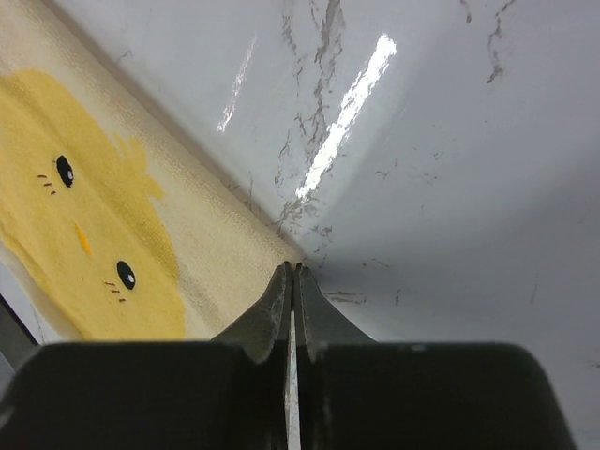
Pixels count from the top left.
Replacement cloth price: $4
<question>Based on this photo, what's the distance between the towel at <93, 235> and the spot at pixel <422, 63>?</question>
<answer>21.7 cm</answer>
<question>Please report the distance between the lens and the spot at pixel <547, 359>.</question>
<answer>11.1 cm</answer>
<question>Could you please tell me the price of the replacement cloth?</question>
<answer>$4</answer>
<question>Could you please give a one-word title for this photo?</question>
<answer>Gripping</answer>
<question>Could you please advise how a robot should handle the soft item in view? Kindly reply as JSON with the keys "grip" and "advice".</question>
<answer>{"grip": "gentle pinch", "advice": "Pinch the fabric near an edge or corner, lift it slowly and avoid scraping the surface beneath."}</answer>
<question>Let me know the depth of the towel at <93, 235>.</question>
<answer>23.3 cm</answer>
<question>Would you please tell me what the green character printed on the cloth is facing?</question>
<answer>The character is yellow, not green.</answer>
